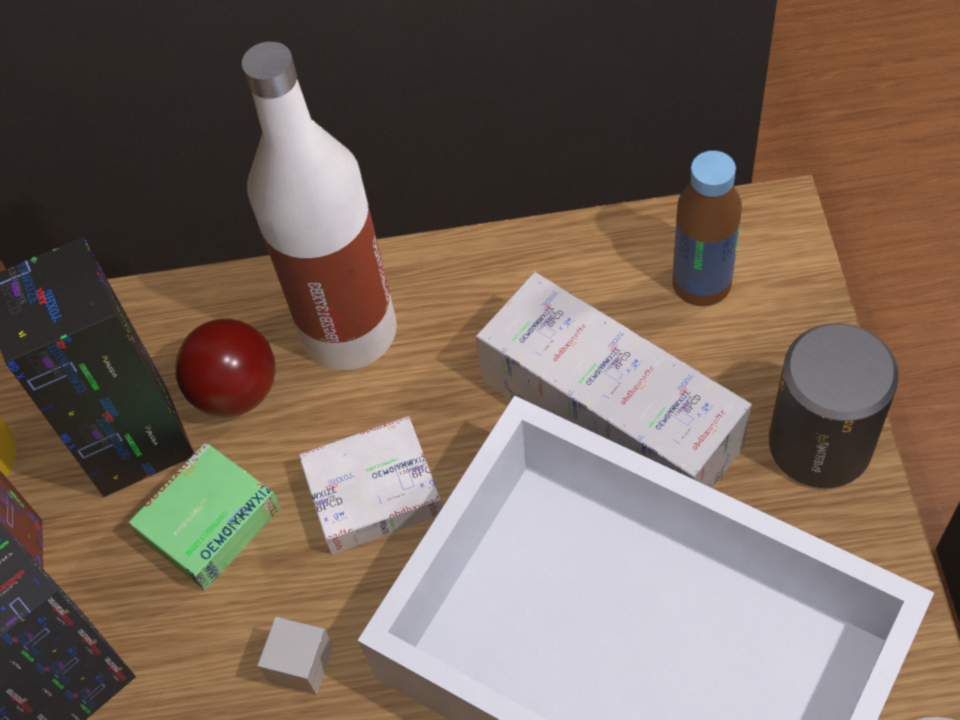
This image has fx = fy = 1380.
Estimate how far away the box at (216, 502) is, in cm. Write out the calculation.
Real size ≈ 8.2 cm
Edge pixels: (165, 558), (245, 471)
Size in pixels = √((245 - 165)² + (558 - 471)²) = 118 px
Distance = focal length · real size / size in pixels = 1380 · 8.2 / 118 = 95.9 cm
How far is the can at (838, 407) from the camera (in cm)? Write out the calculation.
Real size ≈ 7.2 cm
Edge pixels: (777, 392), (885, 419)
Size in pixels = √((885 - 777)² + (419 - 392)²) = 111 px
Distance = focal length · real size / size in pixels = 1380 · 7.2 / 111 = 89.5 cm
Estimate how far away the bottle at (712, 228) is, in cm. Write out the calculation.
Real size ≈ 4.4 cm
Edge pixels: (676, 226), (738, 231)
Size in pixels = √((738 - 676)² + (231 - 226)²) = 62 px
Distance = focal length · real size / size in pixels = 1380 · 4.4 / 62 = 97.9 cm
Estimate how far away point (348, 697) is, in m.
0.93
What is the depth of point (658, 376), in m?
0.96
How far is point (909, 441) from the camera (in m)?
1.98
